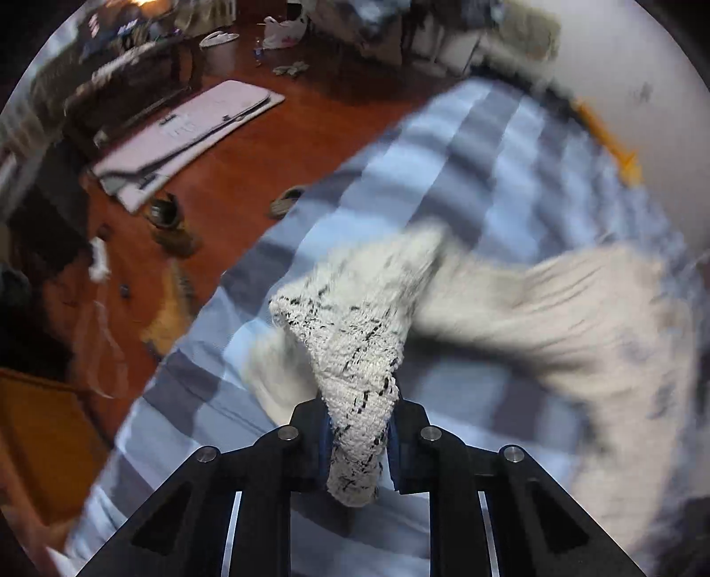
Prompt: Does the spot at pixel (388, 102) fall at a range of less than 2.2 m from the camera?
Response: Yes.

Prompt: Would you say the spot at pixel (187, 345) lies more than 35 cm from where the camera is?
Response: No.

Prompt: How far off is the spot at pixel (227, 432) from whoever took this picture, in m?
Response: ~0.167 m.

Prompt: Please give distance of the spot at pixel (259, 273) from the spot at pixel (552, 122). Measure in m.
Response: ~0.738 m.

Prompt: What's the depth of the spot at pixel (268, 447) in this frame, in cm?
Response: ~7.1 cm.

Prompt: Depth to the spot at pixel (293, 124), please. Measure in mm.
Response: ~916 mm.

